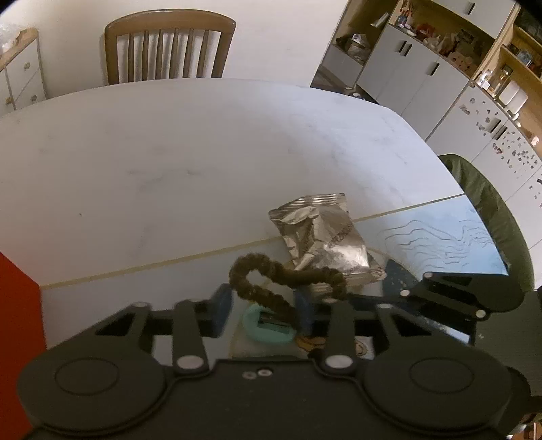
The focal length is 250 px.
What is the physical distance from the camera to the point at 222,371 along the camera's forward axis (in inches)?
2.24

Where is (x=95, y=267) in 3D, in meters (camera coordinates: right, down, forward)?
(-0.138, 0.028, 0.169)

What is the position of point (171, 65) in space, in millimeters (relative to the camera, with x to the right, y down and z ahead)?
(-348, -608, 724)

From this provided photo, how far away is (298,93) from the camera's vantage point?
398 millimetres

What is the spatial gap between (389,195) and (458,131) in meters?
1.777

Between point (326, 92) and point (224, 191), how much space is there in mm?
347

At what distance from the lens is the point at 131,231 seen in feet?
0.636

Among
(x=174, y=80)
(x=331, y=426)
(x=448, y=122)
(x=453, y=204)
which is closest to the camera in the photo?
(x=331, y=426)

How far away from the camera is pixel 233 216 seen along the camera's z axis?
0.230 metres

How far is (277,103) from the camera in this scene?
1.172ft

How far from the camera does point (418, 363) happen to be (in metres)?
0.053

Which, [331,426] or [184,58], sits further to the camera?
[184,58]

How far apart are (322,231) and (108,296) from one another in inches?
6.85

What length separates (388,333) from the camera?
7.2 centimetres

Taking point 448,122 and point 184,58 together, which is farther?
point 448,122

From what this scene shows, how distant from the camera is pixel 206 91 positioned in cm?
32.8

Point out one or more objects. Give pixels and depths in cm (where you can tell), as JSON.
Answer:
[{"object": "little teal block", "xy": [268, 330], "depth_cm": 16.5}, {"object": "foil packet", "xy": [322, 237], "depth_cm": 19.1}, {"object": "brown hair tie", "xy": [264, 291]}, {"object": "table", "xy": [169, 162], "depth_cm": 24.2}]

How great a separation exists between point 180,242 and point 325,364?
170 millimetres
